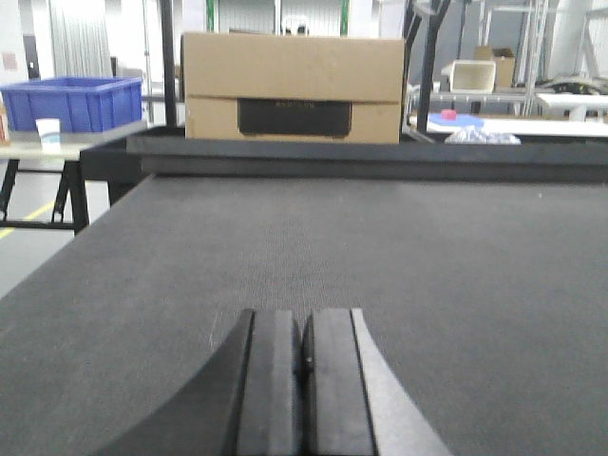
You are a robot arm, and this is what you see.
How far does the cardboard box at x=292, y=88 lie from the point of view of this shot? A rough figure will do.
Approximately 96 cm
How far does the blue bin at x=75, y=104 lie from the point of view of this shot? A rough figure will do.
Approximately 145 cm
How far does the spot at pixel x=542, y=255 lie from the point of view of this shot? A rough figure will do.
Approximately 62 cm
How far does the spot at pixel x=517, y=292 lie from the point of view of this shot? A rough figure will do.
Approximately 52 cm
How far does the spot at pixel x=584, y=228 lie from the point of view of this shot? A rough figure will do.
Approximately 73 cm
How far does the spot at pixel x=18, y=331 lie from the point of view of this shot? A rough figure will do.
Approximately 43 cm
